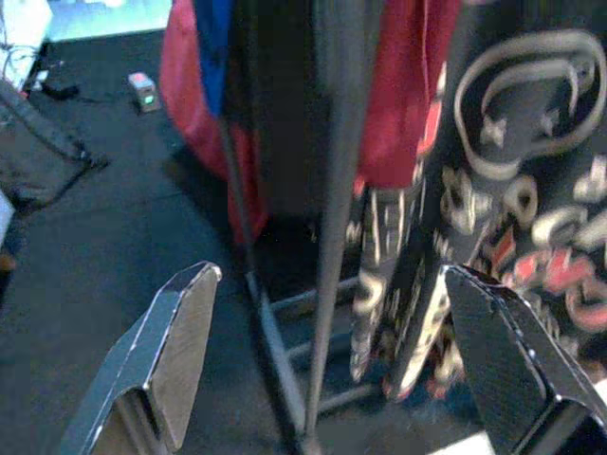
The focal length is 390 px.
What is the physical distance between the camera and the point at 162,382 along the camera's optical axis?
71 millimetres

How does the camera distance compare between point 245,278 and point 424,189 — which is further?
point 245,278

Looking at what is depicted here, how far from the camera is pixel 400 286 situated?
1.811 ft

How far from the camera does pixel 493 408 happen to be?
0.265 feet

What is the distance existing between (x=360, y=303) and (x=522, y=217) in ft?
0.84

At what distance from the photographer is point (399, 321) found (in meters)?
0.58

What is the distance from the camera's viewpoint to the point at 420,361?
583 mm

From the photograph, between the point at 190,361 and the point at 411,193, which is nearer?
the point at 190,361

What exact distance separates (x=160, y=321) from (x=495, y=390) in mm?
72

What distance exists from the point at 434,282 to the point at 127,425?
0.43 m

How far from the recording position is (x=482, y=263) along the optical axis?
0.47 metres

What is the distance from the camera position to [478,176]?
1.158 feet

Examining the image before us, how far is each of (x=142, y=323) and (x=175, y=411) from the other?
0.02 metres

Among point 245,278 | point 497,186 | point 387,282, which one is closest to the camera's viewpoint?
point 497,186

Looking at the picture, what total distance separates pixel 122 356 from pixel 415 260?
1.514ft

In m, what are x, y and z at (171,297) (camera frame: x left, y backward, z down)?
(0.029, -0.085, 0.016)

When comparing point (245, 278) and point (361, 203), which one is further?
point (245, 278)

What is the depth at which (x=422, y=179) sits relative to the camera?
41.2cm

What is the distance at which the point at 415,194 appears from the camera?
0.42 m

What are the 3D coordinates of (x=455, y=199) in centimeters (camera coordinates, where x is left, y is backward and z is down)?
(-15.3, -38.8, -2.6)

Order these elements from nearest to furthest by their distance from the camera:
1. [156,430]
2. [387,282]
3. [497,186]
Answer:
[156,430], [497,186], [387,282]

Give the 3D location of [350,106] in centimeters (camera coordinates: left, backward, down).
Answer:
(-2.0, -16.7, -5.1)

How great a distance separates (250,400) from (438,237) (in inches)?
22.36
